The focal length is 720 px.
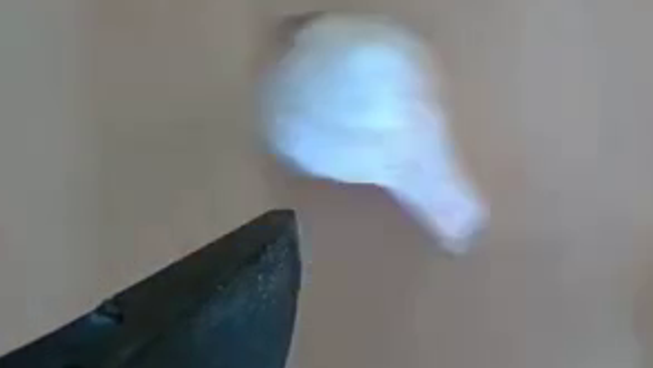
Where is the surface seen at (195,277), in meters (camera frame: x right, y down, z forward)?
(-0.014, 0.010, 0.088)

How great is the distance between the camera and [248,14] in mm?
207

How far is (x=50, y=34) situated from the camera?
21.8cm

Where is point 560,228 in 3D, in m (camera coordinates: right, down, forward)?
(0.062, 0.012, 0.185)

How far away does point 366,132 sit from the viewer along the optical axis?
0.543 feet

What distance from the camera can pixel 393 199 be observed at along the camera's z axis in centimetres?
19.5

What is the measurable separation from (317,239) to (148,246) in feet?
0.150

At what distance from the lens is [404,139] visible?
0.552ft

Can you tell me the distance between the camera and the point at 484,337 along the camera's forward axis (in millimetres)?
188

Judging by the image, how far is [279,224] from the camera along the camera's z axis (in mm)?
105

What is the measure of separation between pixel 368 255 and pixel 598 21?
3.50 inches

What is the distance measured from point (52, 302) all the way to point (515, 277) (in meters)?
0.124

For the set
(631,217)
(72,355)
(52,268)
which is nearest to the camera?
(72,355)

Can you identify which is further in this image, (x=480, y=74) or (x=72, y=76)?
(x=72, y=76)

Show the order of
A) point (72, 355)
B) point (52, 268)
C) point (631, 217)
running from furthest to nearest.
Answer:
point (52, 268)
point (631, 217)
point (72, 355)

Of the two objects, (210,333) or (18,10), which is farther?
(18,10)

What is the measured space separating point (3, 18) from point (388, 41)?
121 millimetres

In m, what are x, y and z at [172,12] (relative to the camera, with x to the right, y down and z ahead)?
(-0.042, -0.049, 0.211)

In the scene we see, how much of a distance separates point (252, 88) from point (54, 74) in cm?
5.7

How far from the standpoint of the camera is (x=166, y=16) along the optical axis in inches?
8.32

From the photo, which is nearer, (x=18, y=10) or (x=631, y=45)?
(x=631, y=45)

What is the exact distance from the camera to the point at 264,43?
0.205 metres
